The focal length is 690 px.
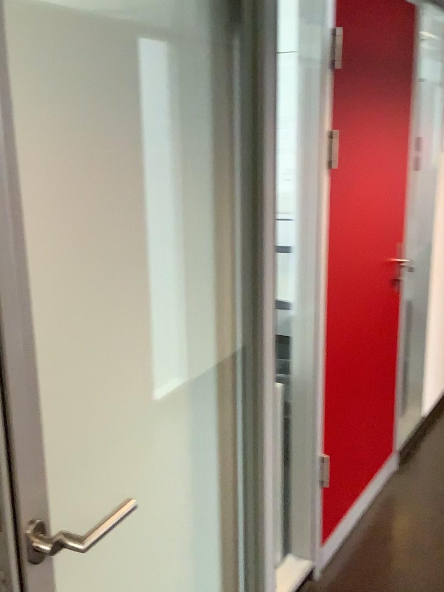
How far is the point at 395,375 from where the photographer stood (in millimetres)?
3472

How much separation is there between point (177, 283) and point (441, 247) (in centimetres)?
276

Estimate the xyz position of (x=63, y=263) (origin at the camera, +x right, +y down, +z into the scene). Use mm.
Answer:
(-284, -57, 1236)

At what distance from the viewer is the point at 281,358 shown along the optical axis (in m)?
2.11

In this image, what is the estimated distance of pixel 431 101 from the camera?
11.5 feet

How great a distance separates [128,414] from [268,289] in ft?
1.60

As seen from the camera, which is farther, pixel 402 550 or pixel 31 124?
pixel 402 550

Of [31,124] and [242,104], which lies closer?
[31,124]

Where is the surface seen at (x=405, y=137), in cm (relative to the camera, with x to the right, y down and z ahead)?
(81, -70, 309)

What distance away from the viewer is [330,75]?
2.26 m

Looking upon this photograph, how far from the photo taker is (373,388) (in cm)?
310

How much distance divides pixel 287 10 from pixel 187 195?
2.65ft

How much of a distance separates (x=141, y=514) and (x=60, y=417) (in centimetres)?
42

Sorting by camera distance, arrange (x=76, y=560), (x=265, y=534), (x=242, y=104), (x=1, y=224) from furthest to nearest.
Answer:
1. (x=265, y=534)
2. (x=242, y=104)
3. (x=76, y=560)
4. (x=1, y=224)

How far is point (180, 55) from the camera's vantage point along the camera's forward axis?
150cm

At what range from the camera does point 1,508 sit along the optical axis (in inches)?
38.6

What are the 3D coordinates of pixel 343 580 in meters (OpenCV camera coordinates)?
(0.45, 1.05, 2.55)

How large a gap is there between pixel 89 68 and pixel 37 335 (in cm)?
49

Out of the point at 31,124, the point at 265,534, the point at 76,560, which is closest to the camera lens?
the point at 31,124

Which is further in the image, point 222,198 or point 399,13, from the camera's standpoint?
point 399,13

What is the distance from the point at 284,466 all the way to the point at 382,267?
1116 mm

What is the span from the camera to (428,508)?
10.0ft

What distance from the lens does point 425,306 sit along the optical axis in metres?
3.76
